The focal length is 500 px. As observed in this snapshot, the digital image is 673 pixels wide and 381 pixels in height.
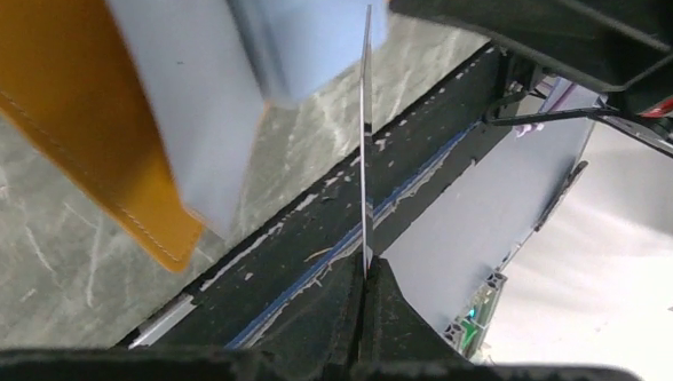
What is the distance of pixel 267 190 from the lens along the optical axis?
0.810ft

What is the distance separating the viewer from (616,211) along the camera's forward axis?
101.6 centimetres

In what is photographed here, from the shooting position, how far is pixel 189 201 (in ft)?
0.508

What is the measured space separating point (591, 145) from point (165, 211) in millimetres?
998

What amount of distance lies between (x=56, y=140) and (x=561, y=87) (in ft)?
1.724

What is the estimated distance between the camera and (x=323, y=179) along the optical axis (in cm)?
28.0

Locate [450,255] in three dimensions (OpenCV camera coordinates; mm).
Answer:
(130, 74, 547)

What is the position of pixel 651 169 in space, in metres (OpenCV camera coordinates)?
(0.644, -0.043, 0.943)

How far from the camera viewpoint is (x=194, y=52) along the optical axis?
5.81 inches

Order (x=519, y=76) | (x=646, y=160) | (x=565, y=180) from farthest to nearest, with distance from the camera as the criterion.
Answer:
(x=646, y=160) > (x=565, y=180) > (x=519, y=76)

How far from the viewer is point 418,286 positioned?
512mm

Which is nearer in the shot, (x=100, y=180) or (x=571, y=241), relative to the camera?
(x=100, y=180)

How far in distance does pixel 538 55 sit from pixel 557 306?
123.5 centimetres

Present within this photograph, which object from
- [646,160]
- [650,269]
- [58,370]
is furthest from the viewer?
[650,269]

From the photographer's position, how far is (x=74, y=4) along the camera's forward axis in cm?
11.4

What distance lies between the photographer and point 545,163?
0.680 meters

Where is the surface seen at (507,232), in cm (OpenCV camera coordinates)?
(25.8, 6.4, 71.8)

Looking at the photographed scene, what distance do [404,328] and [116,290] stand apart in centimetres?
15.6

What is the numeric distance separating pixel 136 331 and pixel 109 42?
148mm

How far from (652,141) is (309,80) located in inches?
27.45

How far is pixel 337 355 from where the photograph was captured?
0.077 m

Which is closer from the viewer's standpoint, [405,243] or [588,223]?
[405,243]

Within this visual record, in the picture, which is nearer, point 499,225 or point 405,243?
point 405,243
